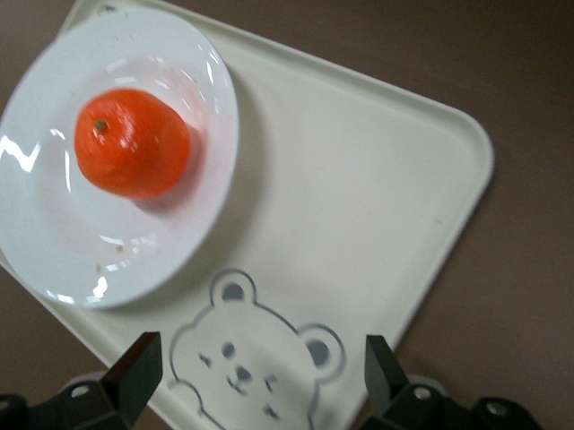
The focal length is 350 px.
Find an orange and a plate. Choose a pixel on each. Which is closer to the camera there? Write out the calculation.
Orange: at (132, 145), depth ~ 21.9 cm
Plate: at (88, 246), depth ~ 28.5 cm
Compare the depths: 21.9 < 28.5
Closer to the camera: orange
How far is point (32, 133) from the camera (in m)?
0.325
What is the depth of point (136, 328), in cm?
25.8
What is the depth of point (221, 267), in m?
0.244
